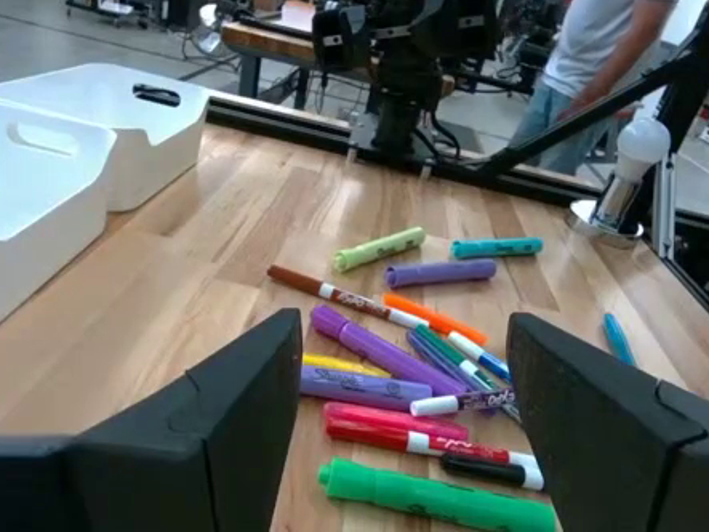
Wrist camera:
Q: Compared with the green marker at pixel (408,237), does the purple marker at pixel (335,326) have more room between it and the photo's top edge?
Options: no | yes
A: yes
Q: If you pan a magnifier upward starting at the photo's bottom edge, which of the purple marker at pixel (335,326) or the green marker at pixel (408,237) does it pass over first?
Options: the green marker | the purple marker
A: the purple marker
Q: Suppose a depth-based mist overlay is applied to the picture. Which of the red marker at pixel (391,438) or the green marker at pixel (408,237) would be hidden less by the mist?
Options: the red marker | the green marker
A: the red marker
